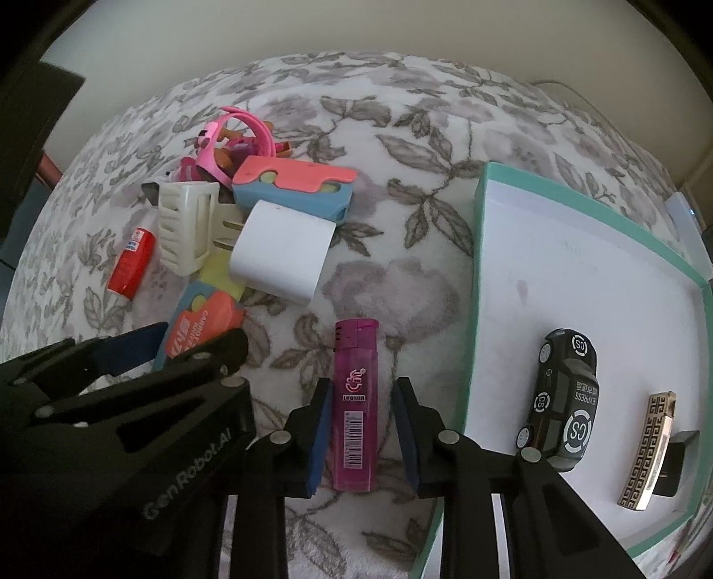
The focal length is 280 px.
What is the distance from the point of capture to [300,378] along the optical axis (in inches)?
5.11

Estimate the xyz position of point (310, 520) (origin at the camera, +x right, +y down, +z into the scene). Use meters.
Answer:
(-0.025, 0.104, 0.107)

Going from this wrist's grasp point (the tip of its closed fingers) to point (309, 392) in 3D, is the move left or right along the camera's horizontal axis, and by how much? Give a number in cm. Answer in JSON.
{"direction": "left", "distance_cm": 2.6}

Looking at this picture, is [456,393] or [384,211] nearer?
[456,393]

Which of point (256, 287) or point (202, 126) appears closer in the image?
point (256, 287)

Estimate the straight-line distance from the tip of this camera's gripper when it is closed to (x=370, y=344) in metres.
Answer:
0.023

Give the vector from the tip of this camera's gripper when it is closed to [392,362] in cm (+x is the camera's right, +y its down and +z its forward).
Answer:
(1.4, -1.3, 0.1)

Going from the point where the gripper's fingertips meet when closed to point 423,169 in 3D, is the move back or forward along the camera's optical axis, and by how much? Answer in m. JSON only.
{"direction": "forward", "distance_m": 0.035}

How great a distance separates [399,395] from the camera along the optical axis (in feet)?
0.349

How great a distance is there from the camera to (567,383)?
0.303 feet

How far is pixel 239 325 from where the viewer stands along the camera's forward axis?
131 millimetres

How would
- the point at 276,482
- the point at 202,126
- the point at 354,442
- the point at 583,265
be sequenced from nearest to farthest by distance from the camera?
the point at 276,482, the point at 354,442, the point at 583,265, the point at 202,126

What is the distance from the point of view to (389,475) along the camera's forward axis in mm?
114

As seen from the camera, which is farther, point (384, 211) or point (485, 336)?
point (384, 211)

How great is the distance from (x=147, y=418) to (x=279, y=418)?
83 mm

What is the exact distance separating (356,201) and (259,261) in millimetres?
79

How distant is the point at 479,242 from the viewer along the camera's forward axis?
0.385 ft

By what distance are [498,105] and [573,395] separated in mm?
269

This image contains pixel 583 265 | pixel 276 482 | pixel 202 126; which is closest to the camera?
pixel 276 482

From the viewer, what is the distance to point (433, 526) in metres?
0.083

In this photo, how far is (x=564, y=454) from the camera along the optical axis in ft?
0.268

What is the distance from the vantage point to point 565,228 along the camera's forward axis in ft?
0.465

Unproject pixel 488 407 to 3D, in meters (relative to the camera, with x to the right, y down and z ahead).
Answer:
(0.061, 0.045, 0.117)

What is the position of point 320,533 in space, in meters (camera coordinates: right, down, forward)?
(-0.021, 0.111, 0.105)

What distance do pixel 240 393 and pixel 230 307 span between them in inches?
2.62

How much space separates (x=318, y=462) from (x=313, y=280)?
0.075m

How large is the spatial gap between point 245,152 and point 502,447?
0.235 meters
